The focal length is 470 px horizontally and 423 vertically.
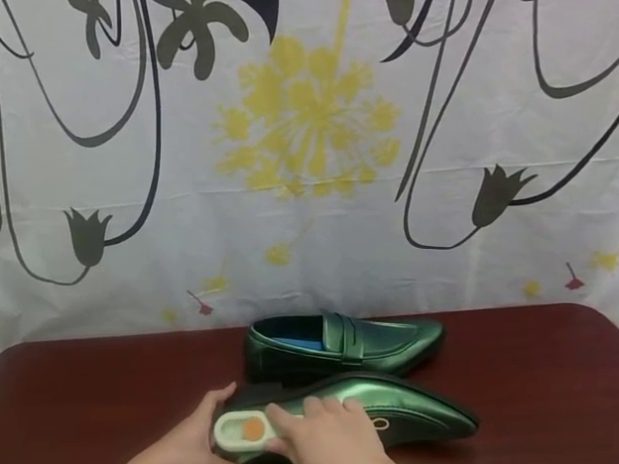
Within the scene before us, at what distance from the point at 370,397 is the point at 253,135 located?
1.257 ft

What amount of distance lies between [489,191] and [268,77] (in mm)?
359

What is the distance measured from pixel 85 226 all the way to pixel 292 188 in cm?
30.3

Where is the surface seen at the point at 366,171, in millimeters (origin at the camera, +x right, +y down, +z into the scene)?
(75, -92, 662)

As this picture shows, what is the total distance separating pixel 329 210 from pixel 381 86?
7.91 inches

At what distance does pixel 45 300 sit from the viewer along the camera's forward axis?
2.337 feet

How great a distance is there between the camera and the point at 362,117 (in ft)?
1.992

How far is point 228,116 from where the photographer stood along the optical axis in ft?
1.943

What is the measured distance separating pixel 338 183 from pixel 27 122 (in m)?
0.426

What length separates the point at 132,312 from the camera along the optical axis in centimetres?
76.1

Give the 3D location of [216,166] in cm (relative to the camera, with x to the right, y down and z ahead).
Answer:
(-12.6, -9.8, 62.8)

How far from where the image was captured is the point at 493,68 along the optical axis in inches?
24.03

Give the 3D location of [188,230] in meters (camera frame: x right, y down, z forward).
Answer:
(-0.180, -0.003, 0.684)

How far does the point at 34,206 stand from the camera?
2.067 feet

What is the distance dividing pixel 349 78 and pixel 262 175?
176 millimetres

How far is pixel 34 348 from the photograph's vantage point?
80.2cm

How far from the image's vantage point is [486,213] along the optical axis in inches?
28.75

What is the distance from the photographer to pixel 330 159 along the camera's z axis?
0.647 meters
